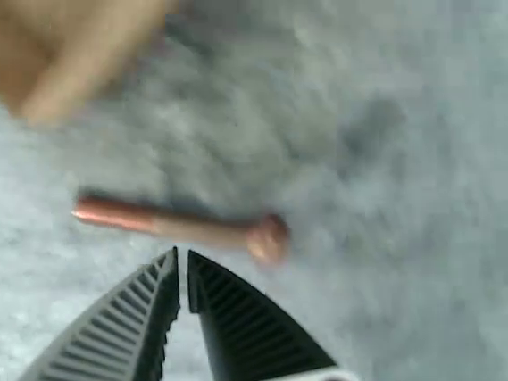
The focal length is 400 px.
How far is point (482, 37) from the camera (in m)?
0.123
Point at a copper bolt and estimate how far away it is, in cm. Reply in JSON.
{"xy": [264, 238], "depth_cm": 14.4}
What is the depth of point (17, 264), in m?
0.155
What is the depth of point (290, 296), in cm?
16.1
